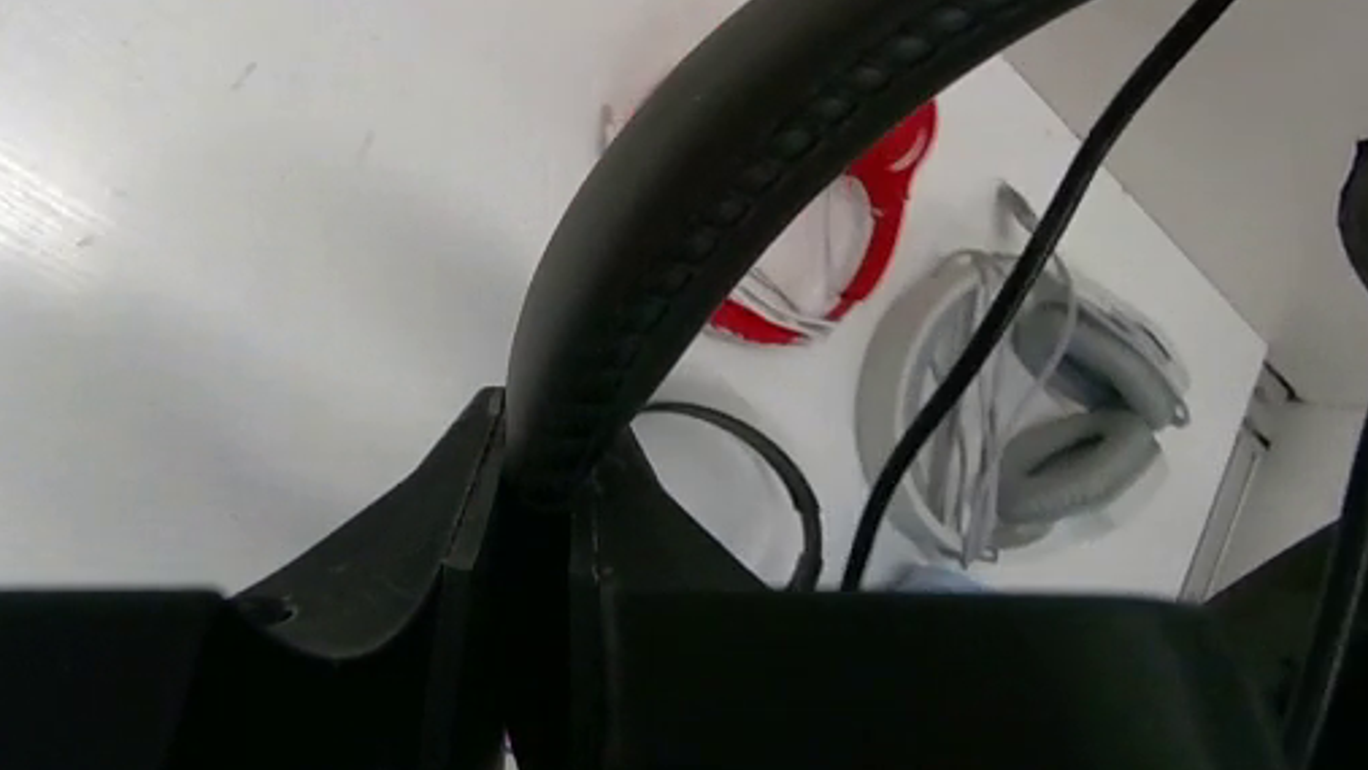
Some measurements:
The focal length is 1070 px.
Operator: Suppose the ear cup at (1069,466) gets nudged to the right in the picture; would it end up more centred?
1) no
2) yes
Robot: 1) no
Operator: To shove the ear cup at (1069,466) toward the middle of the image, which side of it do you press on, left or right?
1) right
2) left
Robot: 1) right
